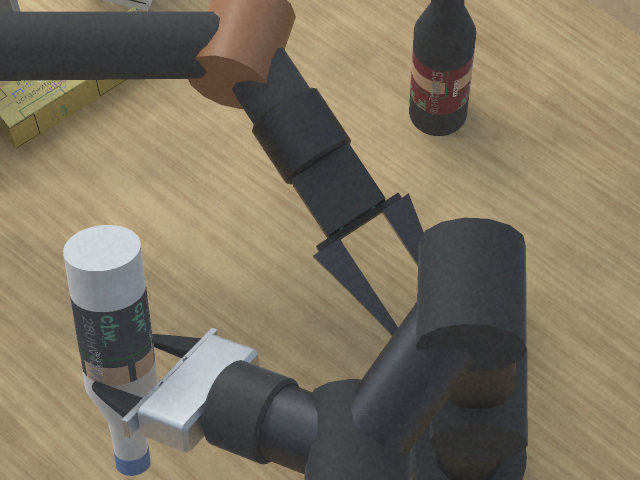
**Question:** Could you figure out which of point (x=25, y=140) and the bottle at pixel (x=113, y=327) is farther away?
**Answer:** point (x=25, y=140)

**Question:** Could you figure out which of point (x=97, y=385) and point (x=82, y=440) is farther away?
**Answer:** point (x=82, y=440)

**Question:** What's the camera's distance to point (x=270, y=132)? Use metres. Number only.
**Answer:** 1.45

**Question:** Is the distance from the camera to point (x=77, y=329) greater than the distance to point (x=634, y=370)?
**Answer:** no

